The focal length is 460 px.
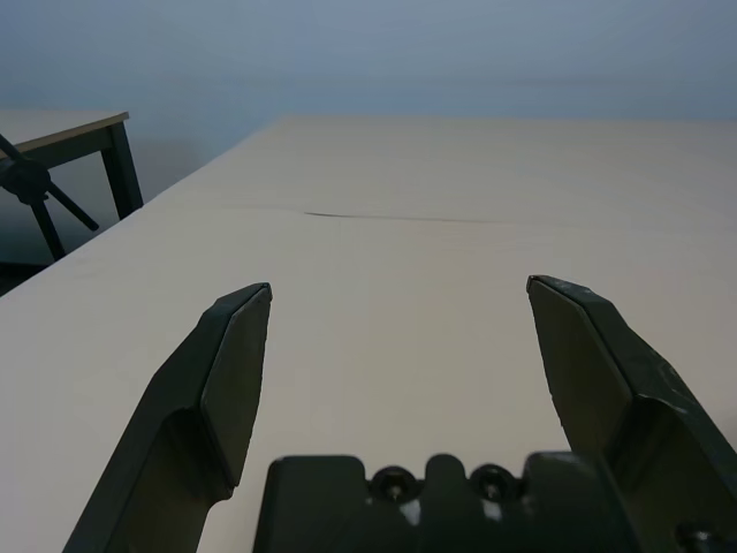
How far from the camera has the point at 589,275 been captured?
373 mm

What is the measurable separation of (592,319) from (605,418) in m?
0.020

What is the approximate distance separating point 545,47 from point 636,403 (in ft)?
3.317

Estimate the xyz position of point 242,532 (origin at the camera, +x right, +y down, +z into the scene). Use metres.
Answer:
(-0.050, 0.101, 0.179)

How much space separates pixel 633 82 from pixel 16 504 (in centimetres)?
109.8

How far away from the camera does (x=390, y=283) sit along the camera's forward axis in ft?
1.185

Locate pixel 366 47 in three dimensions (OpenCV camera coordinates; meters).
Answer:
(-0.006, -0.519, 1.014)

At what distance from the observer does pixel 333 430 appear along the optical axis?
22.7cm

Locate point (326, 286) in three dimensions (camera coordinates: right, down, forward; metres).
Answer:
(-0.034, 0.006, 0.357)

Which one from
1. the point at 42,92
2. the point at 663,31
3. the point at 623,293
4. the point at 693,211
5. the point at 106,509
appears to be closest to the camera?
the point at 106,509

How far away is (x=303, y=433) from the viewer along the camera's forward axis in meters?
0.225

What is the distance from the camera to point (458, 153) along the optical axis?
0.725 meters

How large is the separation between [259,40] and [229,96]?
0.587ft

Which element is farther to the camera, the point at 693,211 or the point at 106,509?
the point at 693,211

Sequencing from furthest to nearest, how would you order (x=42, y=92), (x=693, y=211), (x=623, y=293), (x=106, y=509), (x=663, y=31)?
(x=42, y=92) > (x=663, y=31) > (x=693, y=211) > (x=623, y=293) > (x=106, y=509)

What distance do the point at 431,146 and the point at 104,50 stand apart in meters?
1.073

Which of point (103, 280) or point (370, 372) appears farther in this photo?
point (103, 280)

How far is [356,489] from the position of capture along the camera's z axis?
0.061 metres

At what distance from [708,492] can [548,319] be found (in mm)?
50

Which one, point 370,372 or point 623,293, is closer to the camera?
point 370,372

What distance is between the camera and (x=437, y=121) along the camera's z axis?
97.8 cm

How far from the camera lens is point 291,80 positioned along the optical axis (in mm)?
1120

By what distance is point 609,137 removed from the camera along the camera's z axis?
0.806 meters
